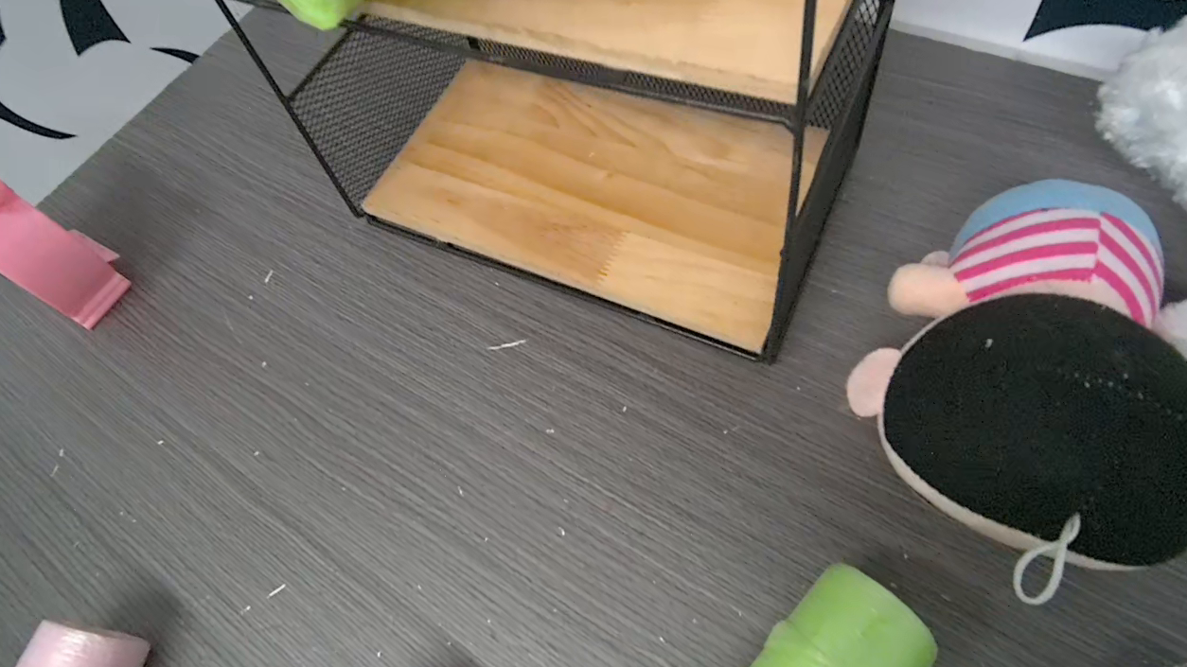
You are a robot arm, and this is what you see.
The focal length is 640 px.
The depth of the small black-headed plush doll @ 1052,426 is 21.9 centimeters.
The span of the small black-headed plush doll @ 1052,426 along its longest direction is 15.3 centimeters.
